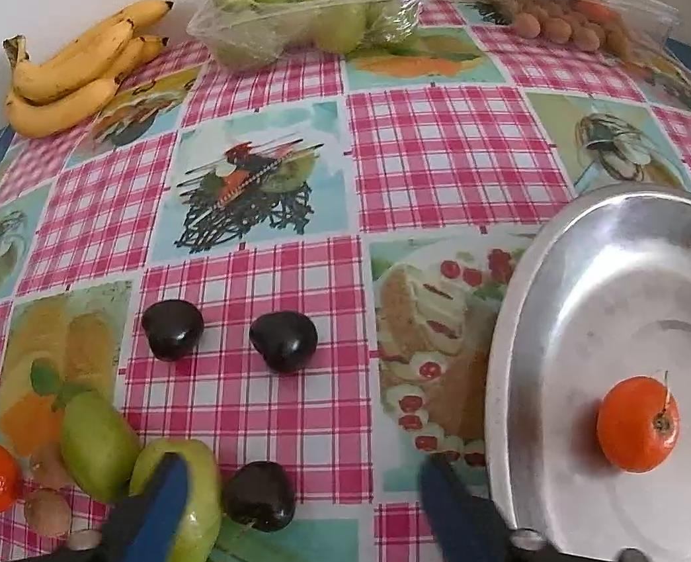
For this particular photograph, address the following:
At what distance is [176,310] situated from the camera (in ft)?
0.555

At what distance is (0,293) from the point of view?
22.7 centimetres

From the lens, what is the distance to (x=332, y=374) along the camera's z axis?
0.543 ft

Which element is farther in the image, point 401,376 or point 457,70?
point 457,70

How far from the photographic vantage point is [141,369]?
0.179 metres

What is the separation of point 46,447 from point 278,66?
313mm

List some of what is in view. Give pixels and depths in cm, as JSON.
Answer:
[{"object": "large shallow round metal tray", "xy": [601, 271], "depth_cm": 16.7}, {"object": "green pear-shaped fruit", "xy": [198, 522], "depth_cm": 11.4}]

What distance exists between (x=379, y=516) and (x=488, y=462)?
5.0 cm

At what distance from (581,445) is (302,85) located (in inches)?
10.84

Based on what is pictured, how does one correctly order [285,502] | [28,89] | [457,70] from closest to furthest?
[285,502]
[457,70]
[28,89]

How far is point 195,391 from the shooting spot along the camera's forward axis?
0.169 metres

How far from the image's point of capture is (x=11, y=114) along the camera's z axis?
315 mm

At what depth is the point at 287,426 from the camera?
0.512 feet

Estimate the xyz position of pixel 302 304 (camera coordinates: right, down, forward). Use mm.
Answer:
(-20, 10, 184)

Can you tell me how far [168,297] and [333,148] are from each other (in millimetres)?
127

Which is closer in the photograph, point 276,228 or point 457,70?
point 276,228

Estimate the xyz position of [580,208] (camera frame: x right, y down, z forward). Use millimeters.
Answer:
(101, -35, 153)

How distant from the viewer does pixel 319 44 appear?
0.926 feet
